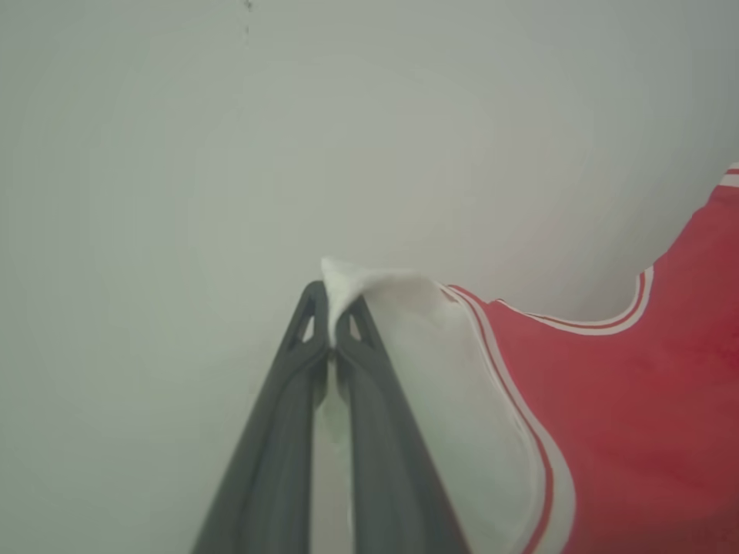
The surface at <708, 51> is how far from the surface at <694, 200> (inches)? Roughly is fine. Leave out the unit.
5
Out of the surface at <316, 208> and the surface at <583, 99>, which one is the farther away?
surface at <583, 99>
At what distance from the camera does the surface at <708, 51> appear (inches)? Roughly is fine. Leave out the unit.
14
What's the distance to the surface at <694, 200> from the camera position (inches)? Roughly is fine. Leave out the unit.
14
Please report the distance between the lens and the surface at <158, 79>. Give it in inches. Roughly is fine. Leave out the unit.
9
Let me know whether the surface at <483, 233> is farther from the camera than 20in. Write 1 for yes and 0 for no.
0
Depth reading at the surface at <453, 248> (inches)? Roughly is fine. Leave out the unit.
12
Estimate how far the surface at <316, 208> lies from the surface at <483, 233> in the physical scene. Give it in inches. Roughly is fine. Leave out the unit.
5
